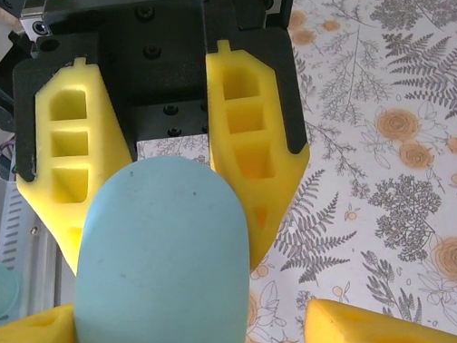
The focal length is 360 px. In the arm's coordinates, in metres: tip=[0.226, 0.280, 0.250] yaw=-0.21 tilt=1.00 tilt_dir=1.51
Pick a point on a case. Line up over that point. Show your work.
Case: at (166, 276)
Where the gripper would land: (199, 318)
Error right in the image ≈ -0.002 m
Error up in the image ≈ 0.006 m
Image right, in the arm's axes = (cos(yaw), sin(yaw)) = (cos(-0.21), sin(-0.21)) = (0.978, -0.208)
Image up, in the arm's axes = (-sin(yaw), cos(yaw)) = (0.208, 0.978)
Move = error right × image right + error up × image up = -0.002 × (0.978, -0.208) + 0.006 × (0.208, 0.978) = (-0.001, 0.006) m
Goal = tip + move = (0.226, 0.280) + (-0.001, 0.006) = (0.225, 0.286) m
Distance to move = √((-0.001)² + 0.006²) = 0.006 m
Already lined up (within 0.02 m)? 0.006 < 0.02, so yes
